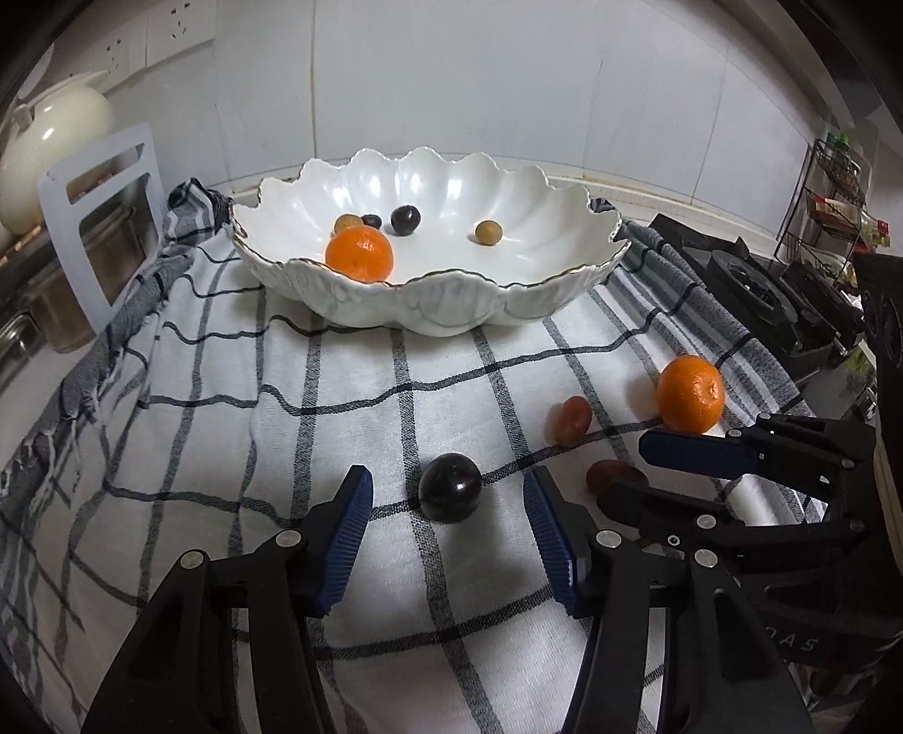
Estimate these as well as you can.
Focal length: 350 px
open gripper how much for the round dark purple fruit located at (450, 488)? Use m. About 0.024 m across.
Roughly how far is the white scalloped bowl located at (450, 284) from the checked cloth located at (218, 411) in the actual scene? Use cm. Approximately 14.3 cm.
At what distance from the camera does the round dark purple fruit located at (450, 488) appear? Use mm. 127 mm.
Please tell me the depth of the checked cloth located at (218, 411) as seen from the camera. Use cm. Approximately 16.3 cm.
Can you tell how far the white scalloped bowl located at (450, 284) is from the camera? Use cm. It's roughly 13.3 cm from the lens.
